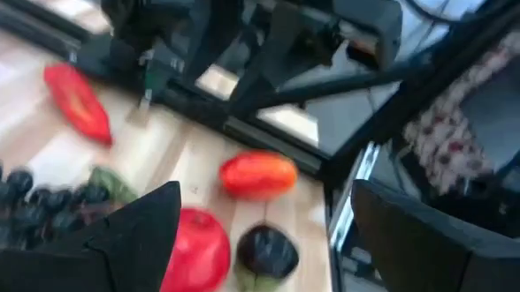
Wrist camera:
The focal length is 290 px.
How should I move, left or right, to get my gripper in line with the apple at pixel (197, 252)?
Left.
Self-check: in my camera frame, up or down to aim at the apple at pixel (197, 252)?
Down.
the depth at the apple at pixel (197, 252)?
Approximately 0.226 m.
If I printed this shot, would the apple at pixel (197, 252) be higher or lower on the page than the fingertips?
Lower.
